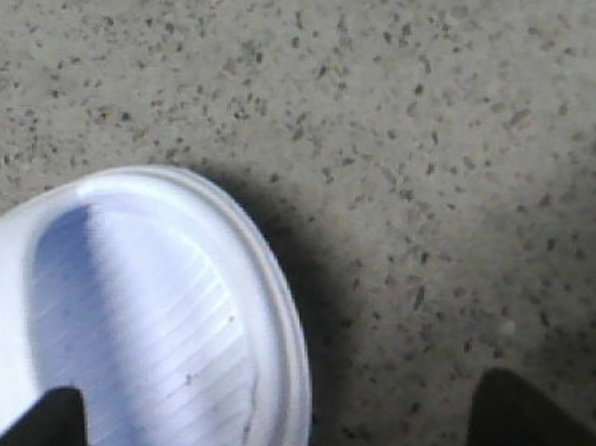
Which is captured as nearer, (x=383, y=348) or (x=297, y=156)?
(x=383, y=348)

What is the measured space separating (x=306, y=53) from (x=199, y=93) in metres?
0.032

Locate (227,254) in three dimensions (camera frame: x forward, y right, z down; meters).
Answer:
(0.159, -0.015, 0.006)

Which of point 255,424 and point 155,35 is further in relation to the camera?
point 155,35

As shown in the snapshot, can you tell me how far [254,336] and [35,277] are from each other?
0.054 meters

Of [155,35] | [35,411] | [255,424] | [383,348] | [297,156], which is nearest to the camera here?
[35,411]

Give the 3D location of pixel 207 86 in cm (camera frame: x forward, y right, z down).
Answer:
(20.7, -2.4, -3.6)

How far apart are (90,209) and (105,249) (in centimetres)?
1.0

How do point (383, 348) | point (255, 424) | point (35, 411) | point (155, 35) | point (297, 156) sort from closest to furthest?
point (35, 411) → point (255, 424) → point (383, 348) → point (297, 156) → point (155, 35)

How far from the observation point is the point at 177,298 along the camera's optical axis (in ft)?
0.555

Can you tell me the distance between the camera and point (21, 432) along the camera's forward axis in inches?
3.79

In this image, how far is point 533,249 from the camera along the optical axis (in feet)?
0.511

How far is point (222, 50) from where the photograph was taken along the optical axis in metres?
0.208

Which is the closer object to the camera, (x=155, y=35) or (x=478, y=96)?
(x=478, y=96)

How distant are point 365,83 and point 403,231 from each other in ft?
0.126

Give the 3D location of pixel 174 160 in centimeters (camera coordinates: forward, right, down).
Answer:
(20.6, -3.3, -1.7)

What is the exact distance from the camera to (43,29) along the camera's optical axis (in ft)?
0.806

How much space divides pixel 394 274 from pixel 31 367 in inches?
3.06

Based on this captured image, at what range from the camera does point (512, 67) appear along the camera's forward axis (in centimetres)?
16.8

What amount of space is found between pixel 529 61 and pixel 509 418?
0.092 m

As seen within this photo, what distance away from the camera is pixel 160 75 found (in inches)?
8.53

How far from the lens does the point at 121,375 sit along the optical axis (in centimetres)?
17.4

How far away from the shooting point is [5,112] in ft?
0.801
